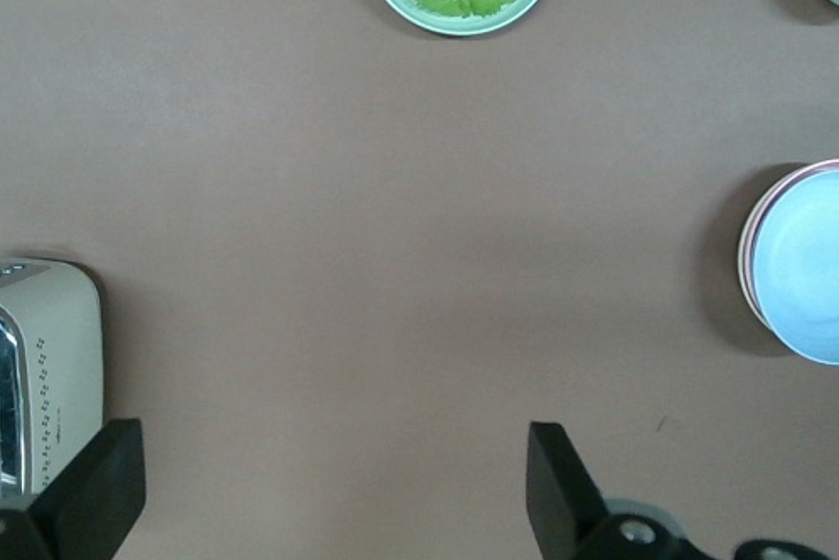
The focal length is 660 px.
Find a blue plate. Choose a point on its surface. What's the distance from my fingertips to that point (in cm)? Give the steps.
Where the fingertips would meet: pixel (334, 461), depth ≈ 16.4 cm
Blue plate: pixel (834, 267), depth ≈ 69.4 cm
Forward = object depth − fingertip depth = 69.4 − 16.4 = 53.0 cm
Right of the fingertips ≈ 50.2 cm
Down from the fingertips ≈ -0.6 cm
Straight-line distance = √(forward² + right² + down²) = √(53.0² + 50.2² + (-0.6)²) = 73.0 cm
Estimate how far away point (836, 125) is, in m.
0.690
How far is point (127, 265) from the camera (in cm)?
67.2
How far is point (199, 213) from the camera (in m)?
0.669
